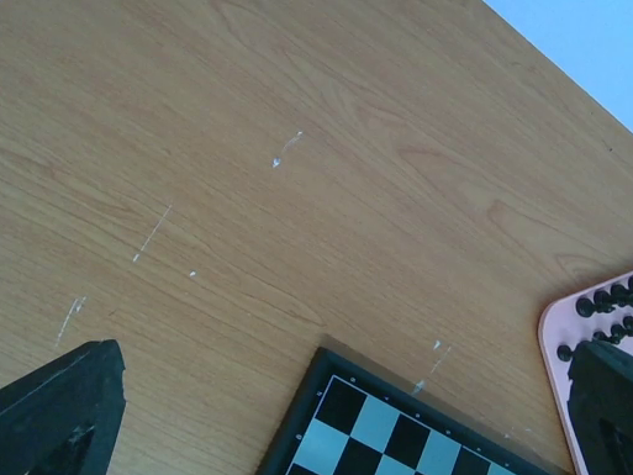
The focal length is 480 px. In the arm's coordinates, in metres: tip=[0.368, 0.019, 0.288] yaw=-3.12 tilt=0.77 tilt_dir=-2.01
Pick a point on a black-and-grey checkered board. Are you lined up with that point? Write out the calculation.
Black-and-grey checkered board: pixel (360, 444)
Spot straight below the gripper: (190, 329)
Gap right in the picture ≈ 0.125 m
Gap up in the picture ≈ -0.083 m
Picture right, in the arm's axes = (cos(yaw), sin(yaw)) = (cos(-3.12), sin(-3.12)) = (-1.000, -0.022)
Picture up, in the arm's axes = (-sin(yaw), cos(yaw)) = (0.022, -1.000)
Move = gap right × picture right + gap up × picture up = 0.125 × (-1.000, -0.022) + (-0.083) × (0.022, -1.000) = (-0.127, 0.080) m
Goal = tip + move = (0.368, 0.019) + (-0.127, 0.080) = (0.241, 0.099) m
Distance to move = √((-0.127)² + 0.080²) = 0.150 m
Lined up (within 0.02 m)? 0.150 ≥ 0.02, so no
